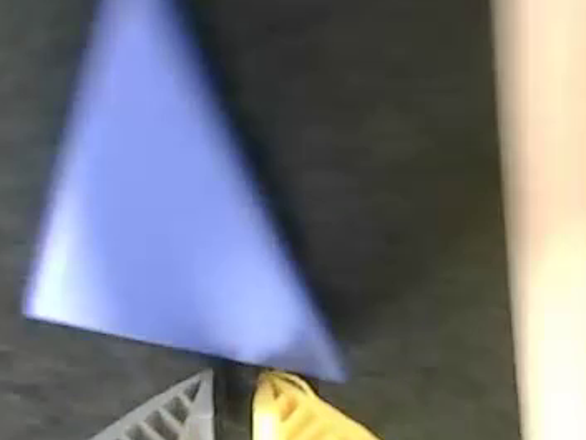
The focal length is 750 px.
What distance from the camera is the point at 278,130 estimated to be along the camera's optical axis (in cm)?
9.4

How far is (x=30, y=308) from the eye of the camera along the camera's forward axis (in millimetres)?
104

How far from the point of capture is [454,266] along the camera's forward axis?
110mm

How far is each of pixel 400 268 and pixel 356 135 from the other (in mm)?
23

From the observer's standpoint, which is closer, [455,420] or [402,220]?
[402,220]

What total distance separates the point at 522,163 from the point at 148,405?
0.06m

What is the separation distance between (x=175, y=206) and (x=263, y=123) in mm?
15

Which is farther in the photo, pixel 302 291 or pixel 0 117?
pixel 302 291

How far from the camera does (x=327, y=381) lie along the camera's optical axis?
12.0cm

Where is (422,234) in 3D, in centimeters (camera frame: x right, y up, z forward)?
(1.8, -0.2, 10.6)

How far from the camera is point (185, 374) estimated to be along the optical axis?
11.6 cm

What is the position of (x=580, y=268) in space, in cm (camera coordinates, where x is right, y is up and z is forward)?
(4.2, -0.7, 11.2)

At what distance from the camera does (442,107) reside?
94mm

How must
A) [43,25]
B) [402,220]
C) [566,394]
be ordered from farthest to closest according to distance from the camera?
[566,394] > [402,220] > [43,25]

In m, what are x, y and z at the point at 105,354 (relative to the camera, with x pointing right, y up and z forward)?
(-0.029, -0.020, 0.113)

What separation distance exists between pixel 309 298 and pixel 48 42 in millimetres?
50

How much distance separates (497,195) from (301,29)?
3.6cm

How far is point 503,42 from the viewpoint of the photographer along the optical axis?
3.57 inches

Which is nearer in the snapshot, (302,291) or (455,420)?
(302,291)

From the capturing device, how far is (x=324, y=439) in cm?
10.8

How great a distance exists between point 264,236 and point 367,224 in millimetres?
14

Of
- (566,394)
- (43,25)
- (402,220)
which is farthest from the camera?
(566,394)

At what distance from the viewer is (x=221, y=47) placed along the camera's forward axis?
0.09 metres
